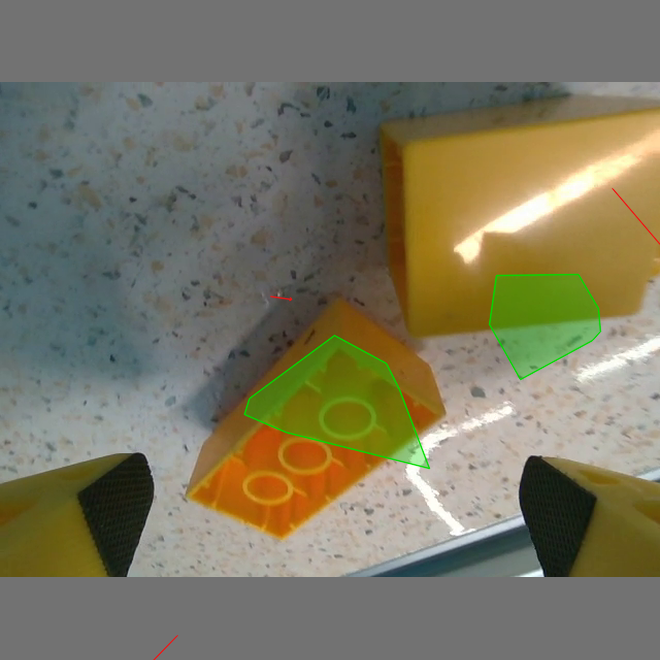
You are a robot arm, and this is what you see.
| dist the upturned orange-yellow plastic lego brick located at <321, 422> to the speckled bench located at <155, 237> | 5.7 cm |
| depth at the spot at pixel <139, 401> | 11.7 cm |
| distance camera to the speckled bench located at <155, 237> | 9.2 cm |
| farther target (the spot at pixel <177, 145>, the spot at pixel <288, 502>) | The spot at pixel <288, 502> |
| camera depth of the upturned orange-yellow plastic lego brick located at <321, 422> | 9.1 cm |
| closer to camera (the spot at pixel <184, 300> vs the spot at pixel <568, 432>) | The spot at pixel <184, 300> |
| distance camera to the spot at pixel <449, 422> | 12.2 cm |
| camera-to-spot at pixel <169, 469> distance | 13.3 cm |
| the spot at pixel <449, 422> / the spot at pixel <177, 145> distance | 10.2 cm |
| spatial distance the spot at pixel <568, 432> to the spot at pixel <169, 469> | 12.9 cm |
